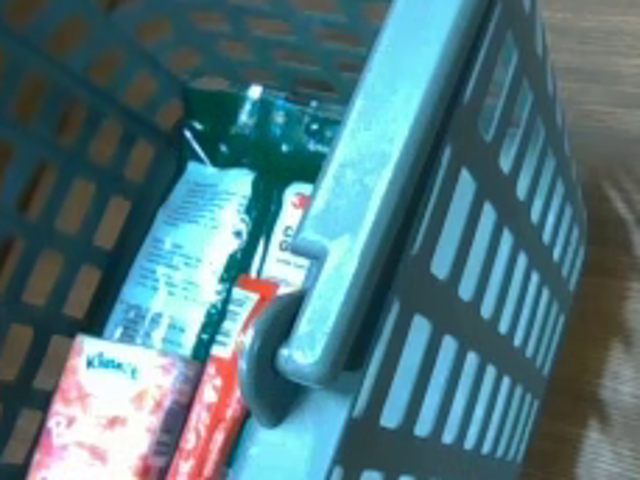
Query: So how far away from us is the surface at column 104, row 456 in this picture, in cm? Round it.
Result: 42 cm.
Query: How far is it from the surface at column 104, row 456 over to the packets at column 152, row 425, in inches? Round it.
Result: 1 in.
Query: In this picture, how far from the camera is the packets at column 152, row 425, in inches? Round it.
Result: 16 in.
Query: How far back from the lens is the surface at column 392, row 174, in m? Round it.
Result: 0.14 m.
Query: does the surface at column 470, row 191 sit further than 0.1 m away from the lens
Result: Yes.
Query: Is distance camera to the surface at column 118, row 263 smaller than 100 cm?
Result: Yes.
